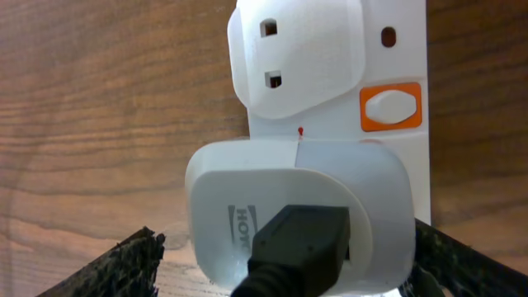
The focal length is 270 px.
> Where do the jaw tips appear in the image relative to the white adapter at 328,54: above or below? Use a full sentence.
The jaw tips appear below the white adapter at 328,54 in the image.
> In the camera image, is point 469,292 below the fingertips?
Yes.
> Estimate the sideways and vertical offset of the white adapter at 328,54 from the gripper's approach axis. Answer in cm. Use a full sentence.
To center the white adapter at 328,54 on the tool axis, the gripper moves 2 cm to the right and 6 cm up.
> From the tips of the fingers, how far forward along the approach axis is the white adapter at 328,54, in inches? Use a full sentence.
Measured along the approach axis, the fingertips are short of the white adapter at 328,54 by 1 in.
